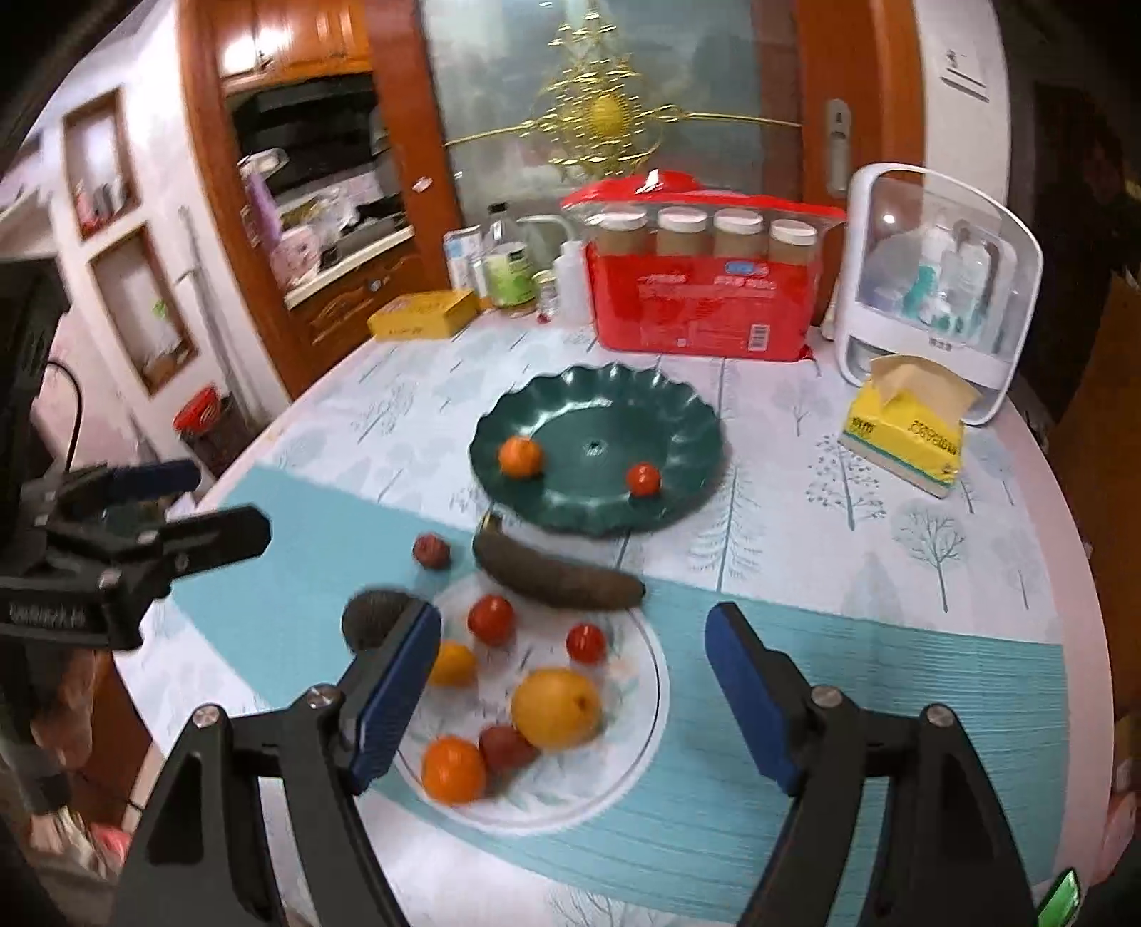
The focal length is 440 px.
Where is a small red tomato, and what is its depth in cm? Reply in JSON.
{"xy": [493, 616], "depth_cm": 28.8}
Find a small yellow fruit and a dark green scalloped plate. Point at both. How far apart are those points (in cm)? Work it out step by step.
Small yellow fruit: at (556, 706), depth ≈ 22.0 cm
Dark green scalloped plate: at (596, 423), depth ≈ 45.0 cm
Difference in the image plane ≈ 19.2 cm
Depth difference = 45.0 - 22.0 = 23.0 cm
Distance = sqrt(difference in the image plane^2 + depth difference^2) = sqrt(19.2^2 + 23.0^2) = 30.0 cm
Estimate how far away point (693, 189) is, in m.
0.40
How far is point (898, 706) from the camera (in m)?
0.21
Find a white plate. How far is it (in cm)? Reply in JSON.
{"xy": [568, 786], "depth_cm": 22.4}
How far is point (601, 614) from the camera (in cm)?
30.7
